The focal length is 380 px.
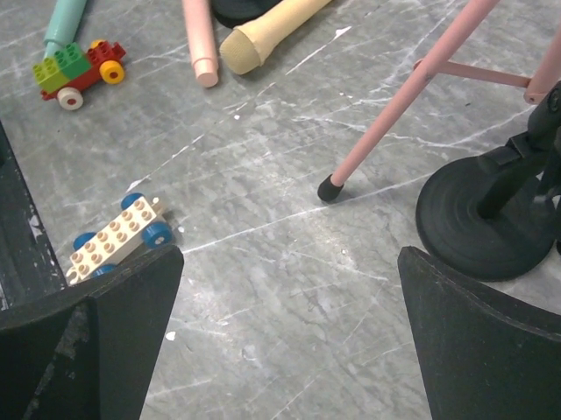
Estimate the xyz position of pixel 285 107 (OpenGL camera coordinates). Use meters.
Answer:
(0.006, 0.116, -0.430)

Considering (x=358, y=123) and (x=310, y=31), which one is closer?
(x=358, y=123)

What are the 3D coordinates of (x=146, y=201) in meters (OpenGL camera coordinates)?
(-0.136, 0.009, -0.395)

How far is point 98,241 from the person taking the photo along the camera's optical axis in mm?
392

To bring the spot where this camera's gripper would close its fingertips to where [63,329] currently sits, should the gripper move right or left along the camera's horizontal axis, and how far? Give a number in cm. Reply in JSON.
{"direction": "left", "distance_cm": 4.8}

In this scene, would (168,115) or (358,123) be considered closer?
(358,123)

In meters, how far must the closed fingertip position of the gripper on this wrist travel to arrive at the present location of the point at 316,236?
0.22

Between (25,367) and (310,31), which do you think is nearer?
(25,367)

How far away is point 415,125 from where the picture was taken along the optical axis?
381 millimetres

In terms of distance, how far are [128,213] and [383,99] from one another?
291 mm

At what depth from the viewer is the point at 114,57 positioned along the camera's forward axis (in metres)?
0.50

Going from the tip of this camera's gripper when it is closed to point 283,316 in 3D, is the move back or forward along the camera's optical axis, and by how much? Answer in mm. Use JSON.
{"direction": "forward", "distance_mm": 197}

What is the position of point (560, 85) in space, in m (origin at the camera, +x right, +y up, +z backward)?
(0.129, 0.057, -0.166)

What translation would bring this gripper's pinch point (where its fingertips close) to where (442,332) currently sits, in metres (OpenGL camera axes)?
(0.042, -0.015, 0.048)

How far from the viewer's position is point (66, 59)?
479 millimetres

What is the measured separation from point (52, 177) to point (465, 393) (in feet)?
1.69

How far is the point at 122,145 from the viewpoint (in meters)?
0.47

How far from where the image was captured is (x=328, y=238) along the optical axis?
1.187ft

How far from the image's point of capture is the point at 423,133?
376 millimetres

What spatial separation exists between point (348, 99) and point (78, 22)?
42.5 centimetres

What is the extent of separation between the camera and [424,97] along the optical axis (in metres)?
0.39

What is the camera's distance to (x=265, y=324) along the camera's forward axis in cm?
34.8

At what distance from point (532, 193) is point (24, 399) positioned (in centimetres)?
35.8

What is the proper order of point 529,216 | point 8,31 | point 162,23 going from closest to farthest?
point 529,216 < point 162,23 < point 8,31

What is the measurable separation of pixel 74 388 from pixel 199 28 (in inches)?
18.31

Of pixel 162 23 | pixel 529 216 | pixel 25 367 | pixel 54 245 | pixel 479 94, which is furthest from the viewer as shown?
pixel 162 23

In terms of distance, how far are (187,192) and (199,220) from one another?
0.04 m
